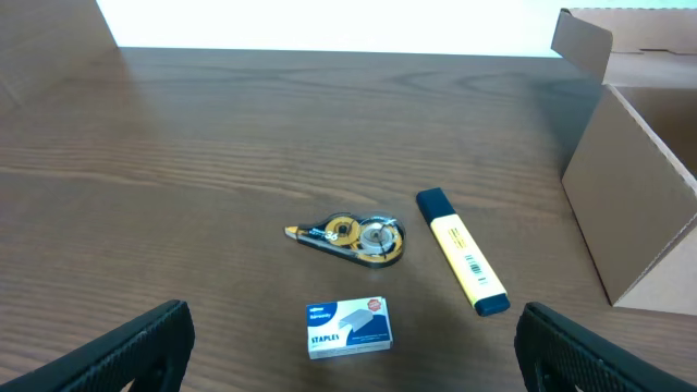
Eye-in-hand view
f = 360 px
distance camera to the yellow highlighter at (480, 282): 24 centimetres
